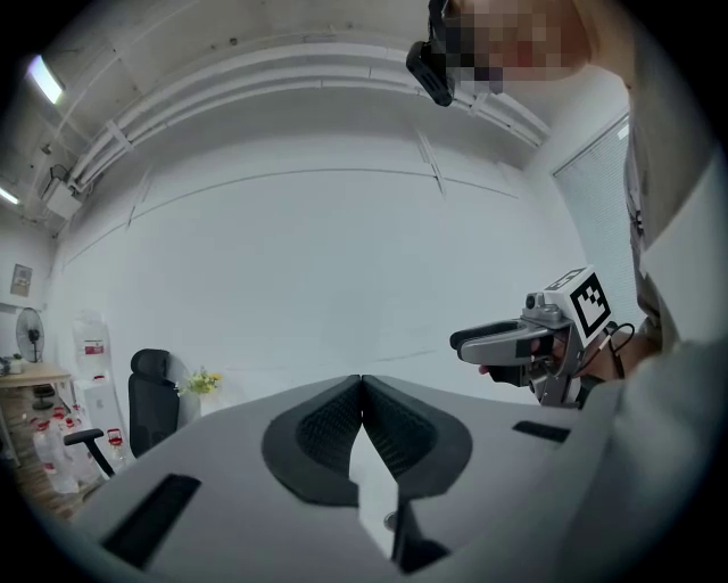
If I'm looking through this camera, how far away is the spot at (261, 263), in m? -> 0.747 m
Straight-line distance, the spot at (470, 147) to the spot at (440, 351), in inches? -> 68.2 in
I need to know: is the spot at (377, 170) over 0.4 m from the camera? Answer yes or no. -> yes
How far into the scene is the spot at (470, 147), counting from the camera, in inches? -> 44.3 in
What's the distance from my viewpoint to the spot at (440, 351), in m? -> 0.771 m
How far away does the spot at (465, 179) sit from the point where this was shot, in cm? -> 100.8 cm
